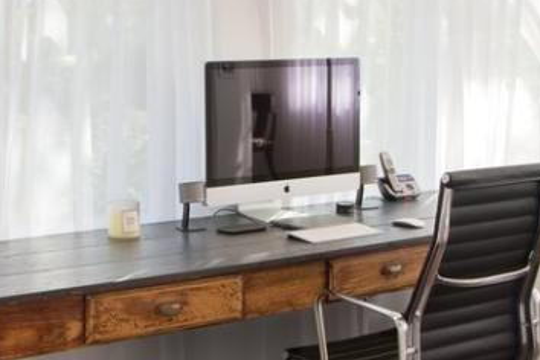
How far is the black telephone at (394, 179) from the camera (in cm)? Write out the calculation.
Edges: (378, 153), (420, 194)
True size across the line of sight: about 20.2 cm
Size in the image = sqrt((420 - 378)^2 + (194 - 153)^2) = 59 px
Focal length: about 1070 px
Depth = focal length * true size / size in the image = 1070 * 20.2 / 59 = 366.3 cm
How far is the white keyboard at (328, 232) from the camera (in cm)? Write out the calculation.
Edges: (291, 238), (375, 228)
True size across the line of sight: about 24.9 cm
Size in the image = sqrt((375 - 291)^2 + (238 - 228)^2) = 85 px
Depth = focal length * true size / size in the image = 1070 * 24.9 / 85 = 313.4 cm
